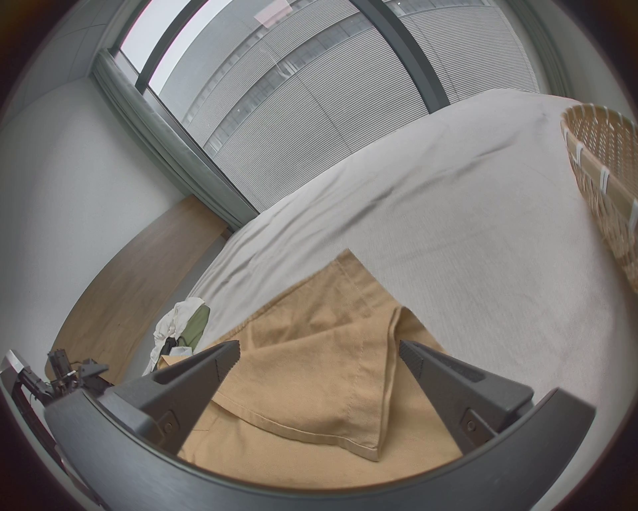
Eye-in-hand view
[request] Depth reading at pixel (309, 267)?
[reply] Close to 27.9 centimetres.
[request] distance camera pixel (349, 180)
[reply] Roughly 49.0 centimetres from the viewpoint.
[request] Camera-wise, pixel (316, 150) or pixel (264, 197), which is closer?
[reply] That's pixel (316, 150).
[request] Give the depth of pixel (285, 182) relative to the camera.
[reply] Pixel (285, 182) sits about 109.9 centimetres away.
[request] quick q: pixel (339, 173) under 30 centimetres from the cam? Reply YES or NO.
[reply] NO
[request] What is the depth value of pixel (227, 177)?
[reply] 113.1 centimetres from the camera.
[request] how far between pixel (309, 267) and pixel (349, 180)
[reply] About 34.2 centimetres.
